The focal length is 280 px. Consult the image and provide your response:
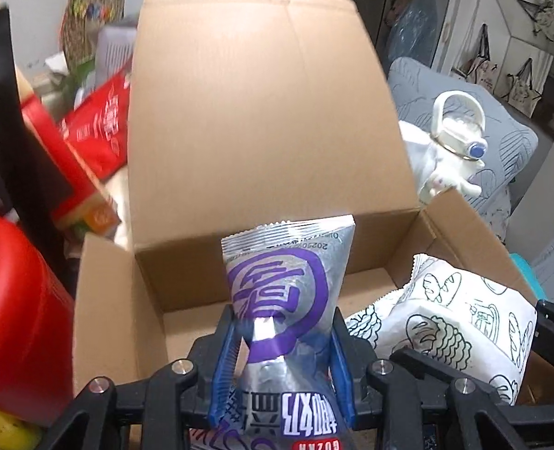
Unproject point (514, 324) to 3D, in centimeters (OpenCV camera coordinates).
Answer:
(10.8, 4.3, 8.8)

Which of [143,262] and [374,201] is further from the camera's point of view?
[374,201]

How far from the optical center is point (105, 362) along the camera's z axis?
9.9 cm

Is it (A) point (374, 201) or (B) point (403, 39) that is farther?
(B) point (403, 39)

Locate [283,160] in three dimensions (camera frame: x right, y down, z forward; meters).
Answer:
(0.004, -0.045, 0.197)

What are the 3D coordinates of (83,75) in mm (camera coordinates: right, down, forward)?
(-284, -226, 302)

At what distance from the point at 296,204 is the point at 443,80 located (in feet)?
2.103

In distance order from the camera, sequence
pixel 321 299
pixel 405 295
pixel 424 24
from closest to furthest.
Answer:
1. pixel 321 299
2. pixel 405 295
3. pixel 424 24

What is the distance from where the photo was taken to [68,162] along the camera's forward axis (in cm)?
14.7

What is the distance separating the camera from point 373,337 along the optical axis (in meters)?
0.110

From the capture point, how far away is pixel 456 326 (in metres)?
0.092

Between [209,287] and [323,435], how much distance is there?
16.1 cm

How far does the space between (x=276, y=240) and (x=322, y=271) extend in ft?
0.070

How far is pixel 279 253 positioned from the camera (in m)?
0.105

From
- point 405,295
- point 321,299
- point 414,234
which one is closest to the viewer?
point 321,299

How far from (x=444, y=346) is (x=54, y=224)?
0.815 ft

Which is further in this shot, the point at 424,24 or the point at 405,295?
the point at 424,24

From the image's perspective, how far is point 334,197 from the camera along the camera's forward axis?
0.206m

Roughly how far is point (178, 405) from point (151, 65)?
219 millimetres

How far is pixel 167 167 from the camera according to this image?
0.175 m

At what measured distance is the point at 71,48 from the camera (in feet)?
0.834

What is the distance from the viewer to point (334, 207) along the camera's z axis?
0.205 meters

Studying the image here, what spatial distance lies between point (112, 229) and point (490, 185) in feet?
1.905
